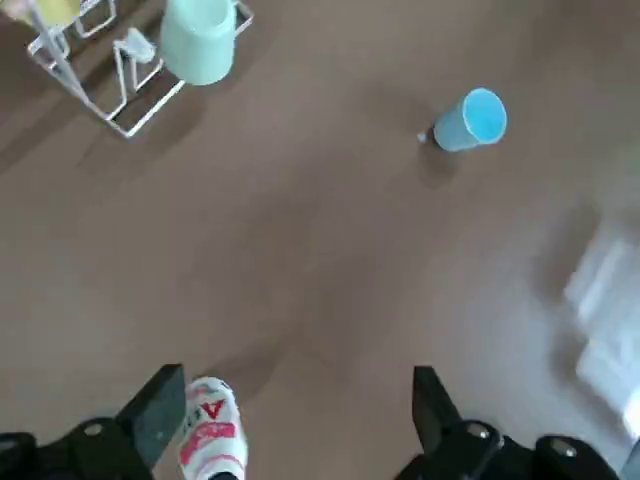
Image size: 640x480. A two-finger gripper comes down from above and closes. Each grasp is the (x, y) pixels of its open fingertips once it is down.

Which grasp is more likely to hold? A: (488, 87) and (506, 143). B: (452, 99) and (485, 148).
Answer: B

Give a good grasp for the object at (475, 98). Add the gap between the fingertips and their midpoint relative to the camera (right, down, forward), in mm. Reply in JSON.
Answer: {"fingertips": [[460, 92], [483, 150]], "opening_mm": 90, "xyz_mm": [218, -180, 563]}

